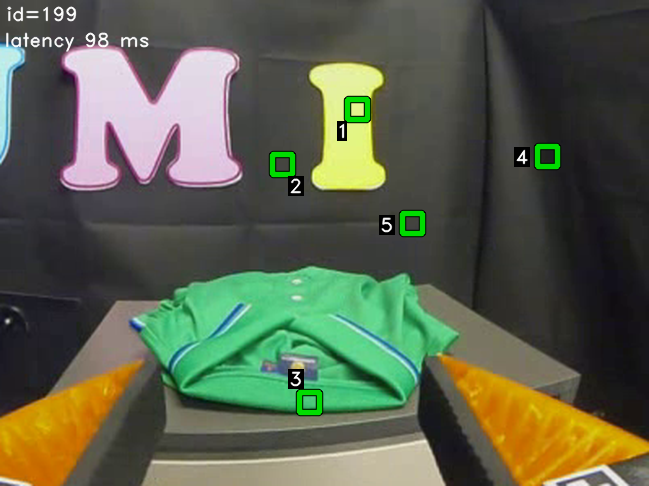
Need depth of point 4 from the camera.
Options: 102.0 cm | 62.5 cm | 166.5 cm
102.0 cm
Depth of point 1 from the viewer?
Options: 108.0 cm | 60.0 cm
108.0 cm
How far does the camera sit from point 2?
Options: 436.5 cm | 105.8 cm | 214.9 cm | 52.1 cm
105.8 cm
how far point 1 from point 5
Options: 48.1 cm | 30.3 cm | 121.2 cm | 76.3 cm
30.3 cm
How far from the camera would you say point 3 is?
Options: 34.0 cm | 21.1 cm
34.0 cm
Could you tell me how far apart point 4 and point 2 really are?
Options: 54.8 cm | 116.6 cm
54.8 cm
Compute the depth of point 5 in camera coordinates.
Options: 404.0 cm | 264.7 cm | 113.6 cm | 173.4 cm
113.6 cm
